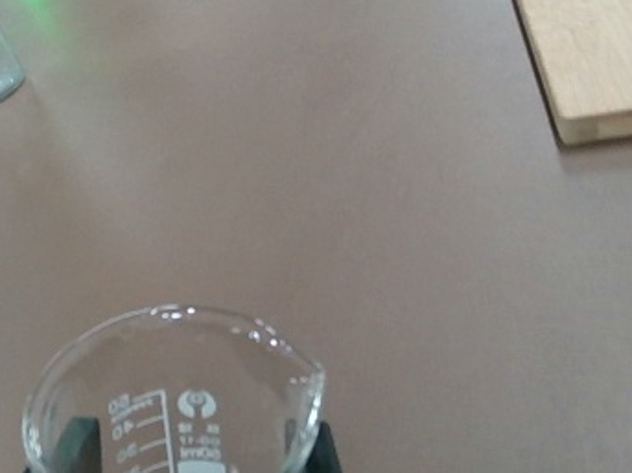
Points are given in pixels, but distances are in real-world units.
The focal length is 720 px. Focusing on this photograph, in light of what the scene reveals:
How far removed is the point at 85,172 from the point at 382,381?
269mm

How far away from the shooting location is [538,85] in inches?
15.78

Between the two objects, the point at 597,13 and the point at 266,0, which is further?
the point at 266,0

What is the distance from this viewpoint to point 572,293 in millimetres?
290

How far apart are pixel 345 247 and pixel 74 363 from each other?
7.07 inches

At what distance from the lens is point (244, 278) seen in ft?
1.12

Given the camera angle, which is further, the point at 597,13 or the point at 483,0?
the point at 483,0

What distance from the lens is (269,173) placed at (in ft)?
1.32

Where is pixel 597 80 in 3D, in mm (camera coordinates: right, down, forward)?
(138, -78, 362)

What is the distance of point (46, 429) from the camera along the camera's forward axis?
141 mm

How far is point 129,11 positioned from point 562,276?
1.714 ft

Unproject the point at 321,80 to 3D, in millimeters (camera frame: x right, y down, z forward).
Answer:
(3, -104, 469)

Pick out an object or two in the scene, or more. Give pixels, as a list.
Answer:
- clear beaker (175,440)

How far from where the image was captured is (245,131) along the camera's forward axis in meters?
0.45

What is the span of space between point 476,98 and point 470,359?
18.2 cm

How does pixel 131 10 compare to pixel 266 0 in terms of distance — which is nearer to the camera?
pixel 266 0

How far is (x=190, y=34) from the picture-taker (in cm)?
58.6

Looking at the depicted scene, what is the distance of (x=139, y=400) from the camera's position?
0.19m
